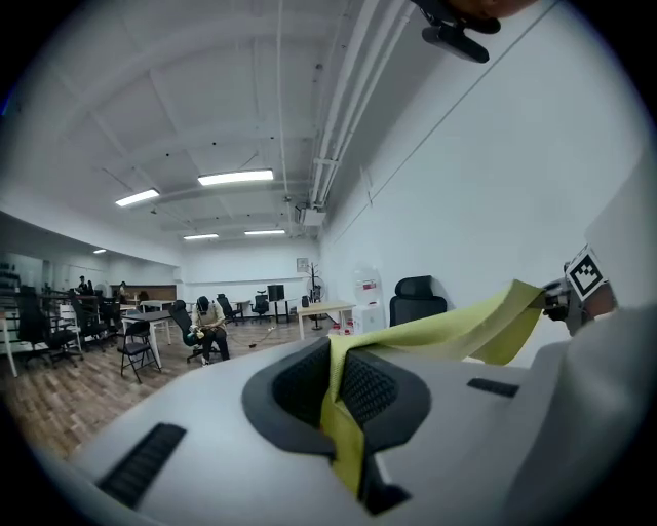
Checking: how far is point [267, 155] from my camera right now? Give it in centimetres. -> Around 245 centimetres
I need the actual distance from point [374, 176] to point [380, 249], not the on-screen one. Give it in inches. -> Around 36 inches
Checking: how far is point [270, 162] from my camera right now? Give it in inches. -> Around 104 inches
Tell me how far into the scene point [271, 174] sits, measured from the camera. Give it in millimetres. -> Around 2032 millimetres
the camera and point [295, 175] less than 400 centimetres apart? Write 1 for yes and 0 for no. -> 1
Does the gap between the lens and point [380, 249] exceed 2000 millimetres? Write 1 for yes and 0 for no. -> 0
